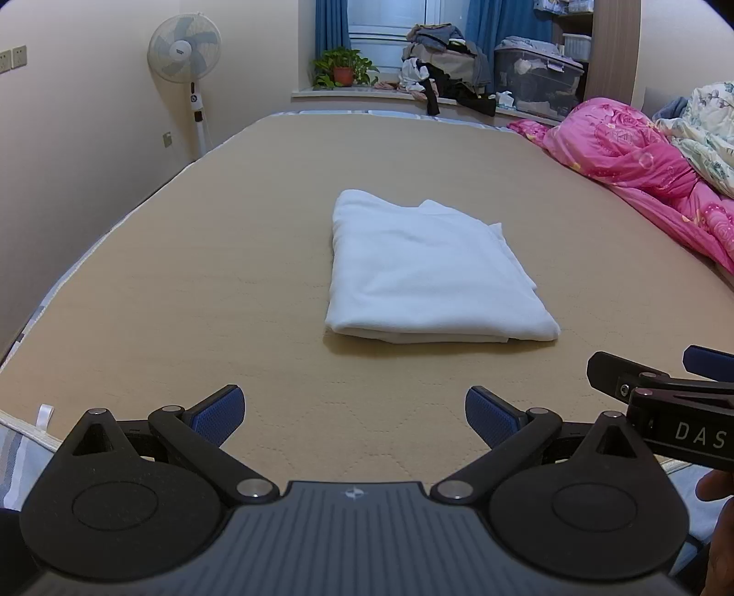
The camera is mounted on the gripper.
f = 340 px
Q1. Could you estimate how far the spot at (153, 306) is from the camera?
A1. Roughly 0.40 metres

Q2. what's the real distance the spot at (373, 21) to the spot at (419, 102)
A2. Roughly 1.11 metres

Q3. If you measured straight from the spot at (412, 100) to the spot at (153, 306) with a ruler, what would you get?
A3. Roughly 2.23 metres

Q4. I'd like to know the distance between the spot at (508, 57) and the spot at (400, 26).
A4. Roughly 0.97 metres

Q5. Estimate depth: the spot at (508, 57).
A5. Roughly 1.95 metres

Q6. Need depth of the spot at (412, 100) from the camera.
A6. Roughly 2.01 metres

Q7. Depth of the spot at (419, 102) from the viewer?
A7. Roughly 2.01 metres

Q8. Which sits further from the lens, the spot at (462, 249) or the spot at (400, 26)?
A8. The spot at (400, 26)

